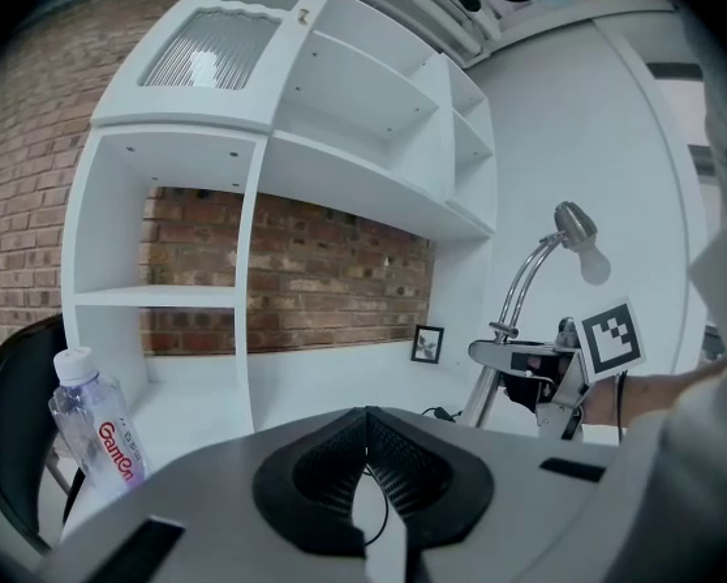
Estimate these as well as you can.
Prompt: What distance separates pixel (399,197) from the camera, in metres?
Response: 0.440 m

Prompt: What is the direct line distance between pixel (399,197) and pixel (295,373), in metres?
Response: 0.542 m

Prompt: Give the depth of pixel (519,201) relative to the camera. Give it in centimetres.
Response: 54.3 cm

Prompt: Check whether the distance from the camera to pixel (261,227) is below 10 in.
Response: Nope

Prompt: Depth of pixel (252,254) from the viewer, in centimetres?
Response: 50.3 cm

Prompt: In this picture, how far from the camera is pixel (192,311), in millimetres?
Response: 420 mm

